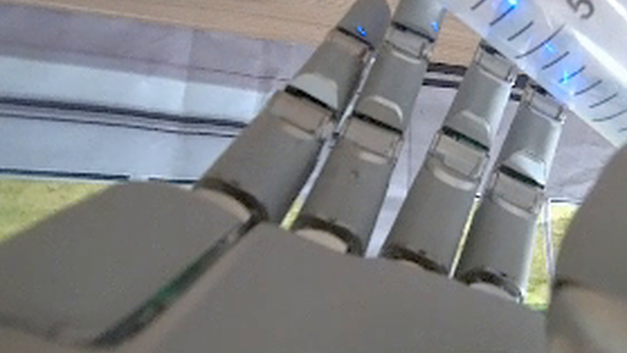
Input: Looking at this photo, what's the depth of pixel (x=315, y=39)? Round it.
Output: 49 cm
Input: Estimate the real-world distance between pixel (x=41, y=163) and pixel (x=73, y=169). Round it.
Output: 2 cm
Input: Compute the depth of pixel (x=41, y=163) in camera coordinates. Round it.
Output: 47 cm
Input: How much distance lies between pixel (x=315, y=39) and pixel (x=95, y=16), point to point? Round it.
Output: 17 cm
Input: Pixel (x=5, y=88): less than 30 cm from camera?
Output: No
Input: Please estimate how far pixel (x=5, y=88) lies from pixel (x=288, y=68). Round it.
Output: 20 cm
